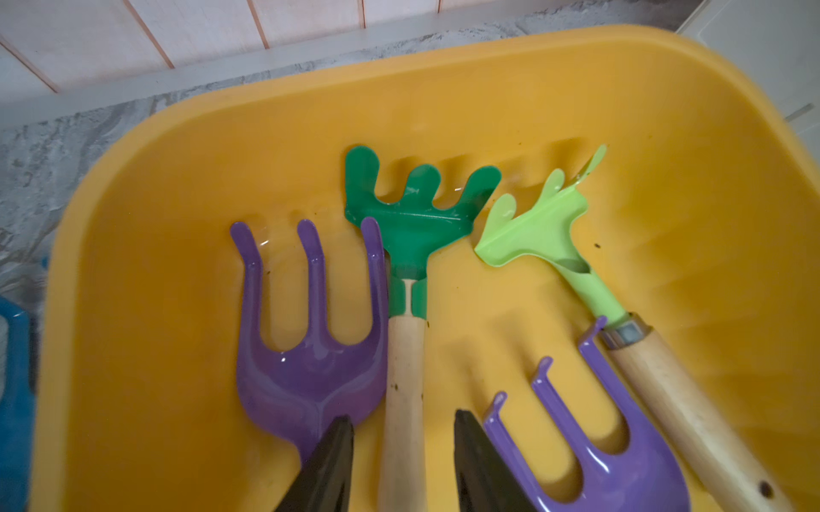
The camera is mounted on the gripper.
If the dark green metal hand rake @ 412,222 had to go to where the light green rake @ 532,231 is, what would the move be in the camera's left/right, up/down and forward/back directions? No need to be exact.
Right: 62 mm, then down: 4 mm, then forward: 3 mm
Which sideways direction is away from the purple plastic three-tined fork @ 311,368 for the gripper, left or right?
Right
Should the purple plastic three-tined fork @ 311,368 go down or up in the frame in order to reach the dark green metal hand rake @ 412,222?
Up
